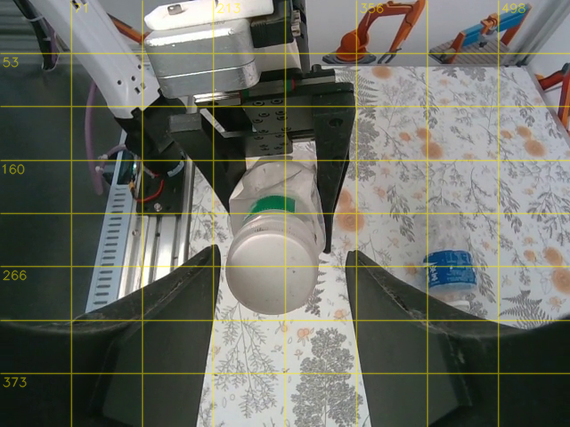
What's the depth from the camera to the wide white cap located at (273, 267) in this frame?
I'd say 14.6 centimeters.
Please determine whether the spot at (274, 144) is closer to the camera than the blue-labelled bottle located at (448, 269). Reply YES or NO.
YES
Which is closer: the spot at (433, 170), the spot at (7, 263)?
The spot at (7, 263), it seems.
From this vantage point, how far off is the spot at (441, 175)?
Close to 62.0 centimeters.
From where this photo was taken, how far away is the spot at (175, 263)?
Its depth is about 52.1 centimeters.
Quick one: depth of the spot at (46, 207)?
55.4 centimeters, roughly.
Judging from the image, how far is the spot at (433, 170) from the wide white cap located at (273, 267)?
roughly 55.7 centimeters
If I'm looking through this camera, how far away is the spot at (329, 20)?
It's 72.5 centimeters away.
